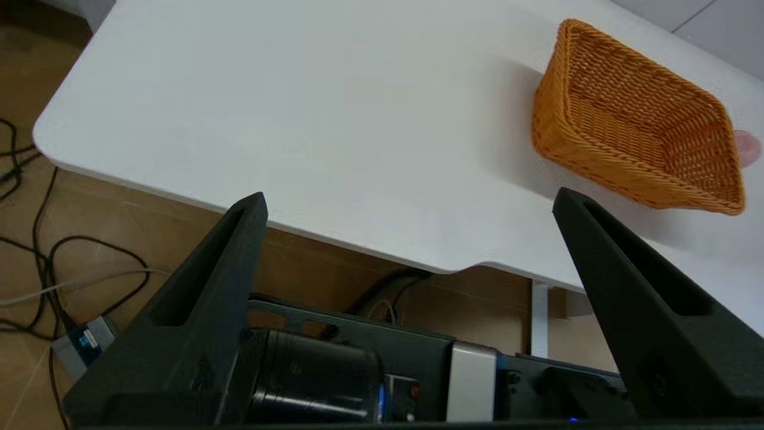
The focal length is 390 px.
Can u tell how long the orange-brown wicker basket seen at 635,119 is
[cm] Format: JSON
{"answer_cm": 28.9}
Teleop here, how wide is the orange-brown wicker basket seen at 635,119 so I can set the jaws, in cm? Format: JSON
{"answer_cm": 17.8}
